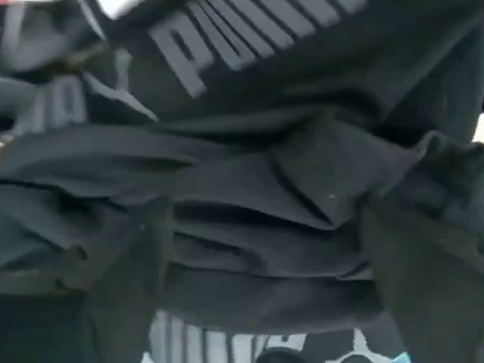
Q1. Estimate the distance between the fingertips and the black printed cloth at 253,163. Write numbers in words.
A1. two centimetres

